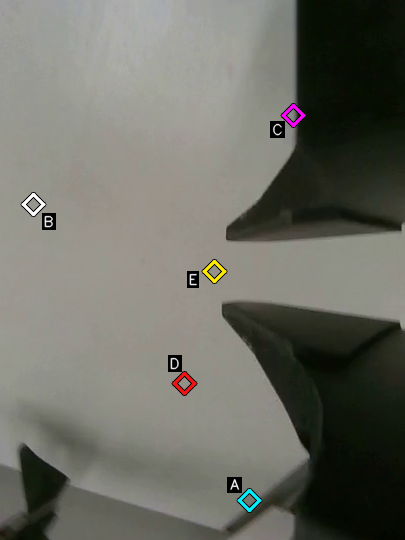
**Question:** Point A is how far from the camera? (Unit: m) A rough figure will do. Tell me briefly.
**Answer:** Looks like 0.64 meters.

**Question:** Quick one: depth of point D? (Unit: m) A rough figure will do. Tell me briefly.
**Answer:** It's about 0.48 meters away.

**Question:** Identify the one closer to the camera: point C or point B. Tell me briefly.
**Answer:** I'd say point C.

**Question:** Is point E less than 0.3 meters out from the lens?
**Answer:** No

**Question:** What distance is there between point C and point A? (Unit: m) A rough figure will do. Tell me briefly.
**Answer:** Just about 0.60 meters.

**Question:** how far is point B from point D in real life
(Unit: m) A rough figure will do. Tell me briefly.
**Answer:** Best guess: 0.27 meters.

